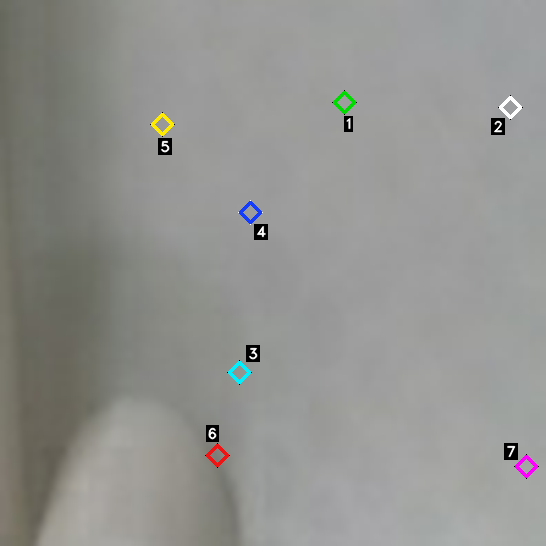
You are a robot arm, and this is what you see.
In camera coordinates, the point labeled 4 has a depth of 14 centimeters.
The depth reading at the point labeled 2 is 13 centimeters.
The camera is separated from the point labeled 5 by 13 centimeters.
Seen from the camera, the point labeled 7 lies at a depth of 15 centimeters.
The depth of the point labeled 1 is 13 centimeters.
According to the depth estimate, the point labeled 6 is 14 centimeters from the camera.
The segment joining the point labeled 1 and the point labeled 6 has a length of 4 centimeters.
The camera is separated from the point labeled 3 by 14 centimeters.
